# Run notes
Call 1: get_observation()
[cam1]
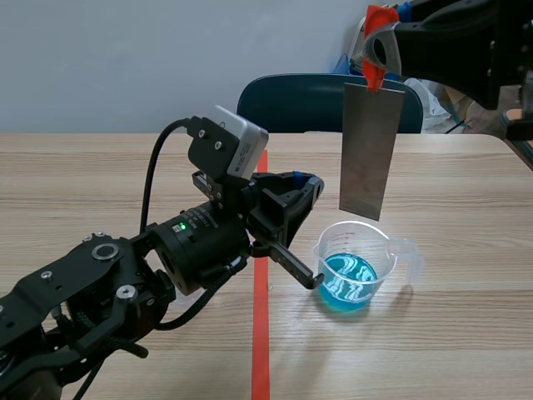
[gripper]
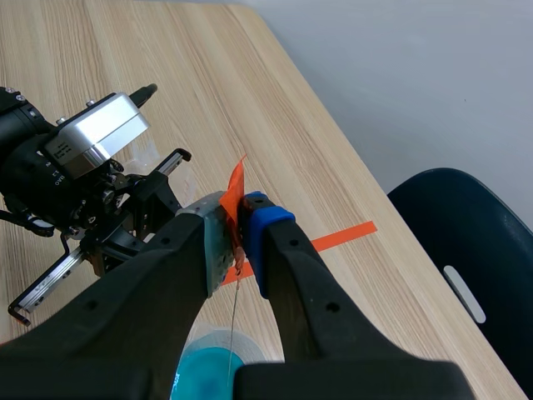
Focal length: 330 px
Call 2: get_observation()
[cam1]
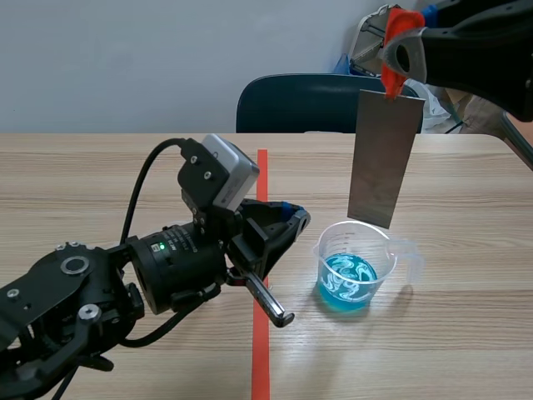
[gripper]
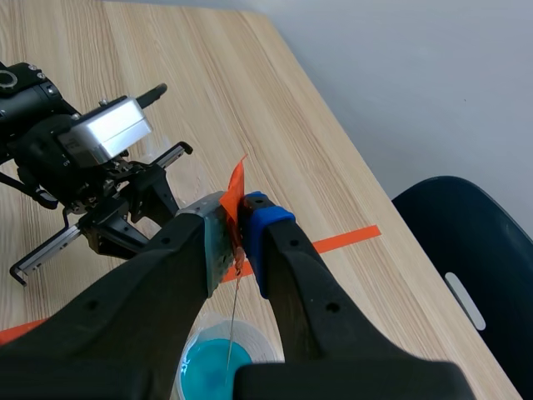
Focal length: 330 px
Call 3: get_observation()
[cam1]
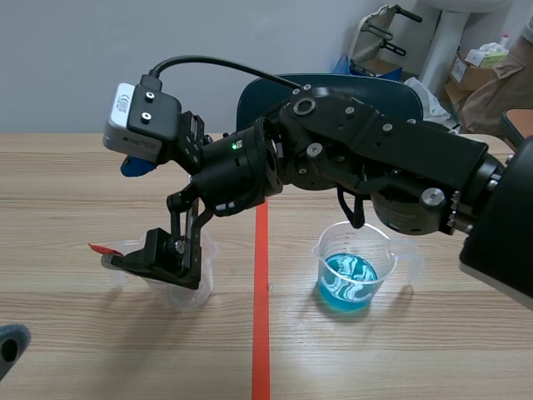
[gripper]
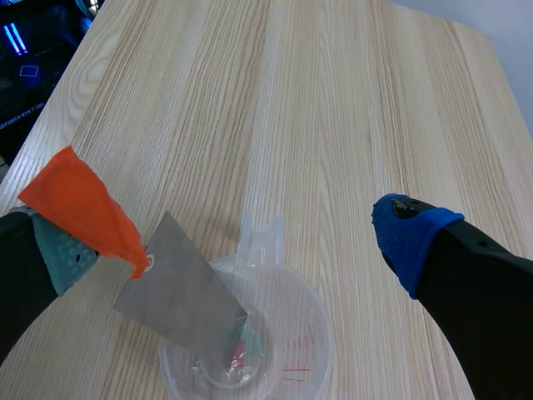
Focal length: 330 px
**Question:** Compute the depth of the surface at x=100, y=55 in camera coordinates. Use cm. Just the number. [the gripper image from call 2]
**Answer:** 59.9

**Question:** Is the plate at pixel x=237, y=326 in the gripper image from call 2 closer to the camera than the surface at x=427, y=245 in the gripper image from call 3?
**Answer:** No

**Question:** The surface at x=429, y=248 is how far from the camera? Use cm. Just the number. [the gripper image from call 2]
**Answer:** 62.2

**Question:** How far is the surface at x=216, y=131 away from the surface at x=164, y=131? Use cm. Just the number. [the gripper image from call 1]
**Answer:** 8.9

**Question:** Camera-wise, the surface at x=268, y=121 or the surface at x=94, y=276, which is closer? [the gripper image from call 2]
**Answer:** surface at x=94, y=276

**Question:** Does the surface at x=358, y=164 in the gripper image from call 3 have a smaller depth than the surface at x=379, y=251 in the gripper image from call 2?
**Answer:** Yes

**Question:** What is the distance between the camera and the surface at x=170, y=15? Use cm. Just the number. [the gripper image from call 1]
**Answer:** 71.6

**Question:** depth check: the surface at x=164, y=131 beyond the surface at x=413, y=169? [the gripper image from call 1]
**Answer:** No

